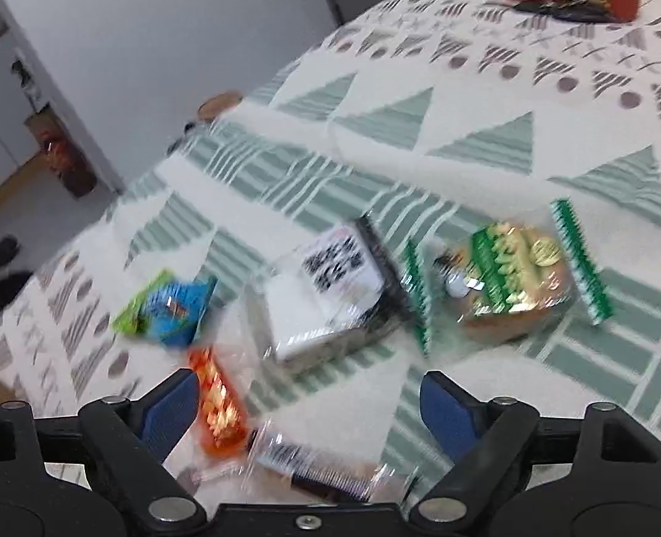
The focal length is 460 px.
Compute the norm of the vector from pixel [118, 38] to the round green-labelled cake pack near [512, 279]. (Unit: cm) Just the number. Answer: 124.9
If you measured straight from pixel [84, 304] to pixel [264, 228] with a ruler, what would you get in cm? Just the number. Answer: 14.1
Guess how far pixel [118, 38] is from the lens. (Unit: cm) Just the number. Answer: 103.9
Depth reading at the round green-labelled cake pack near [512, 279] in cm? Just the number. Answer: 16.8
